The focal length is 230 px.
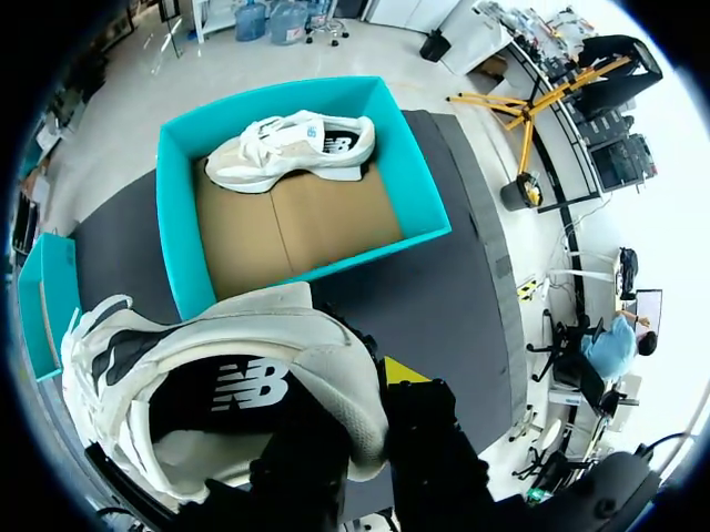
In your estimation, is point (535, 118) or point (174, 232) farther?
point (535, 118)

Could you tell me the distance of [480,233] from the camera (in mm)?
507

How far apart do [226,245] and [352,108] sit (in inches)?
13.33

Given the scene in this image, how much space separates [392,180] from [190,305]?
37.6cm

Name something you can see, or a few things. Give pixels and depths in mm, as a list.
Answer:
- shoebox [178, 211]: 237 mm

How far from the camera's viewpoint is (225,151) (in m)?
0.278

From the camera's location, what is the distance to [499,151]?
1642 mm

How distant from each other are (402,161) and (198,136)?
354mm

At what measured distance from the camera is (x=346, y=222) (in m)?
0.404

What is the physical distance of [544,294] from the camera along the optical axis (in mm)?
1679

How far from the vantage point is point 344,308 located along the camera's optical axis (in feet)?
1.312

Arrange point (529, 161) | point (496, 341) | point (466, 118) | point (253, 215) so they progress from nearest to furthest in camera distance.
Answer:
point (253, 215)
point (496, 341)
point (466, 118)
point (529, 161)

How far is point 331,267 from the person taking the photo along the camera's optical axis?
256 millimetres

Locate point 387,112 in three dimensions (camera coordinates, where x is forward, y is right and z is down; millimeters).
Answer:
(325, 29, -270)

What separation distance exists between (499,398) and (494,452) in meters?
1.903

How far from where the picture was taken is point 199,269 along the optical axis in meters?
0.283

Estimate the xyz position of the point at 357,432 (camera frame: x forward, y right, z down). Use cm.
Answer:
(6.4, -0.4, 5.3)

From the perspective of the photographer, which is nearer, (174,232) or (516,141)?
(174,232)
